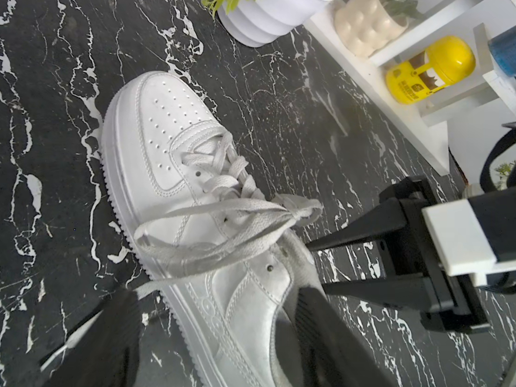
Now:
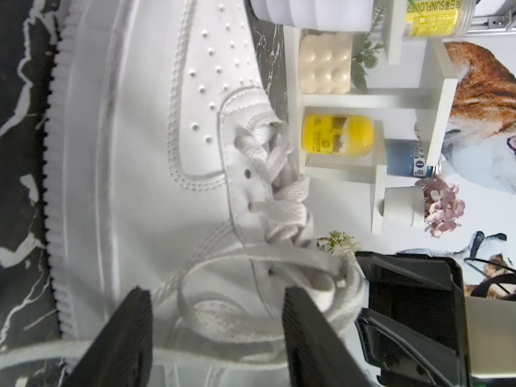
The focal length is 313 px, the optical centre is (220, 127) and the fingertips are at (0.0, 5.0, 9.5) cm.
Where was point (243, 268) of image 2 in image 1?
[209, 223]
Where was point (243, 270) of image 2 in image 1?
[209, 224]
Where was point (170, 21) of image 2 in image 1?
[132, 125]
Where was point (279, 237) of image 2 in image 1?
[221, 198]
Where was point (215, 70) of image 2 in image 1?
[162, 132]
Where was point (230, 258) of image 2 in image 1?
[198, 220]
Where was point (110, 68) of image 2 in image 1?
[117, 162]
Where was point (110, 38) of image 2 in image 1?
[113, 149]
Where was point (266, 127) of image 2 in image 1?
[210, 141]
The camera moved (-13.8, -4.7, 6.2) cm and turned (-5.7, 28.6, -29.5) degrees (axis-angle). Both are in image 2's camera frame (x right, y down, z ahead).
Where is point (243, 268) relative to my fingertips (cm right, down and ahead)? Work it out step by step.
Match in image 1: (209, 223)
Lens distortion: small
Without the rotation = (209, 223) rotated by (5.7, -28.6, 29.5) degrees = (-5, 140)
Shift in x = -5 - 243 = -248 px
Pixels from centre = -5 - 220 = -225 px
Depth = (focal length · move right - pixels from centre · move ahead) / shift = (313 · (-13.8) - (-225) · 6.2) / (-248) = (-4319.4 - (-1395)) / (-248) = -2924.4 / (-248) = 11.8 cm
Right of the camera ≈ 0.9 cm
Down from the camera ≈ 5.0 cm
Offset = (right, down, depth) - fingertips = (0.9, 5.0, 11.8) - (0.0, 5.0, 9.5) = (0.9, 0.0, 2.3) cm
Is that point where the fingertips would close? no
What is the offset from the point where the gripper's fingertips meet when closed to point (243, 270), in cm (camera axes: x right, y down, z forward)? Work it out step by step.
Match in image 1: (209, 224)
Lens distortion: small
Without the rotation = (209, 224) rotated by (5.7, -28.6, 29.5) degrees = (-6, 142)
Shift in x = -6 - 243 = -249 px
Pixels from centre = -6 - 220 = -226 px
Depth = (focal length · move right - pixels from centre · move ahead) / shift = (313 · (-13.8) - (-226) · 6.2) / (-249) = (-4319.4 - (-1401.2)) / (-249) = -2918.2 / (-249) = 11.7 cm
Right of the camera ≈ 0.8 cm
Down from the camera ≈ 5.0 cm
Offset = (right, down, depth) - fingertips = (0.8, 5.0, 11.7) - (0.0, 5.0, 9.5) = (0.8, 0.0, 2.2) cm
Is that point where the fingertips would close? no
